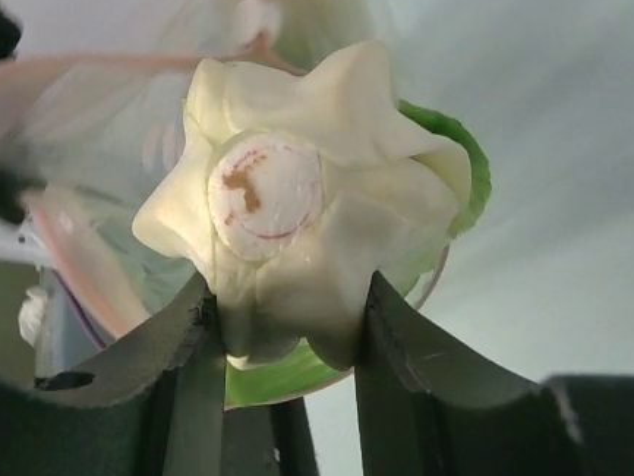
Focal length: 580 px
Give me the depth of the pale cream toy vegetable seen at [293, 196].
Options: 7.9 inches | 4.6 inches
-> 4.6 inches
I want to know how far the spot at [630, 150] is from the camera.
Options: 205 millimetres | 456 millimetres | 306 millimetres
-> 306 millimetres
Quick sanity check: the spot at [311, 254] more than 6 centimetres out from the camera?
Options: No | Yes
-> Yes
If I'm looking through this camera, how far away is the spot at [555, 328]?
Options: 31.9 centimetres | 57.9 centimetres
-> 31.9 centimetres
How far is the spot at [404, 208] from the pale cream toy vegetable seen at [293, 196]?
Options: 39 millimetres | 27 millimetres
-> 27 millimetres
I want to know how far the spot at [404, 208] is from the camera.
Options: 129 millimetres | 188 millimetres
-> 129 millimetres
